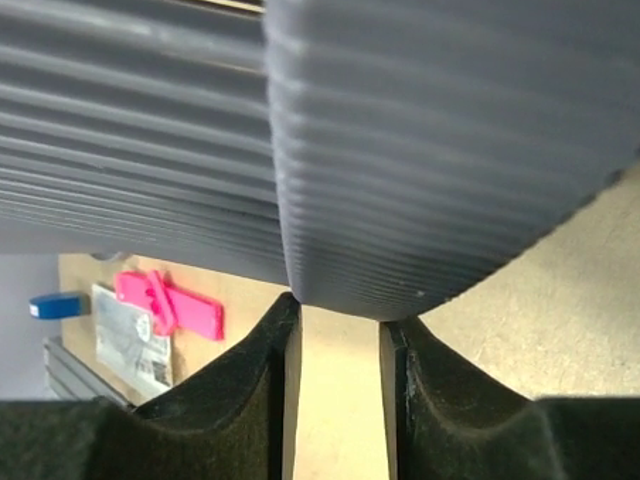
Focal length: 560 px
Is the spot at <217, 276> or the spot at <336, 449> the nearer one?
Answer:
the spot at <336, 449>
Of the spot at <310, 442> and the spot at <401, 113>, which is a longer way from the camera?
Answer:
the spot at <310, 442>
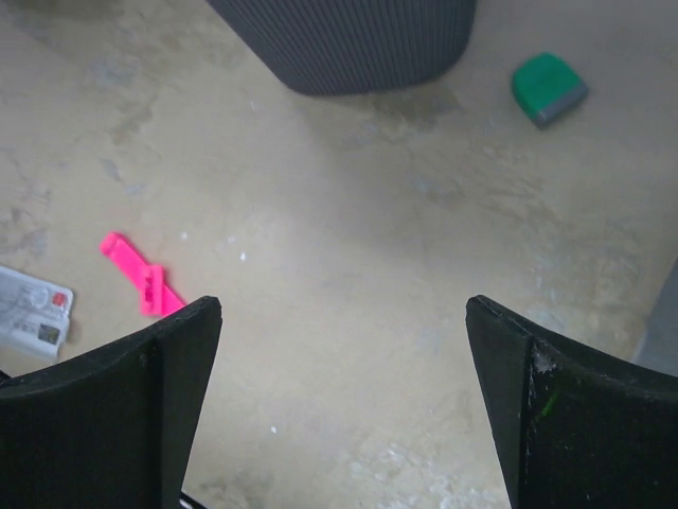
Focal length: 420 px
Is the spot at <548, 265> or the spot at <300, 112> the nearer one?
Answer:
the spot at <548, 265>
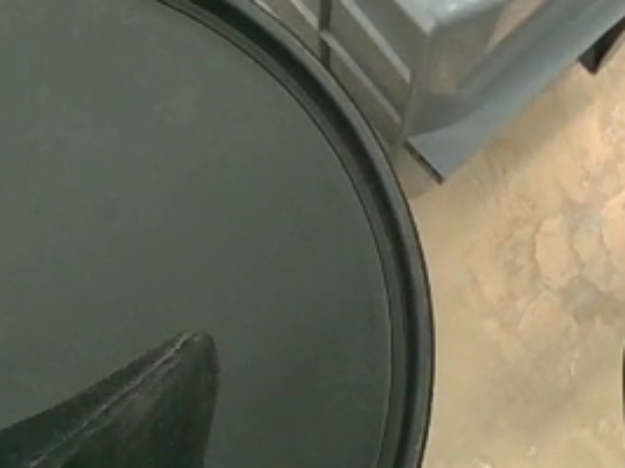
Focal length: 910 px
Is the spot at <129, 413> or the spot at <481, 338> the nearer one?
Answer:
the spot at <129, 413>
